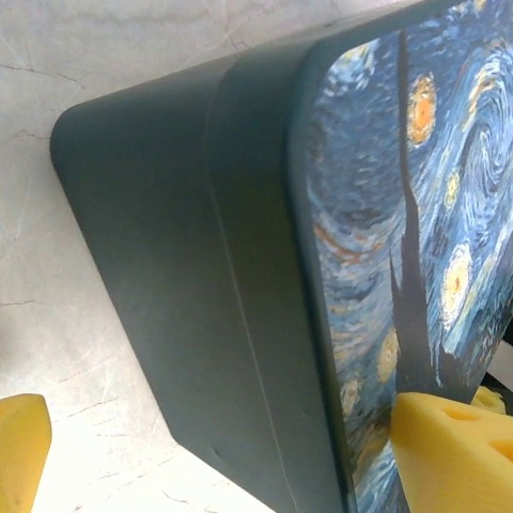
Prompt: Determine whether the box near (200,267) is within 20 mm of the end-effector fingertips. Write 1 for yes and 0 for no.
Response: 0

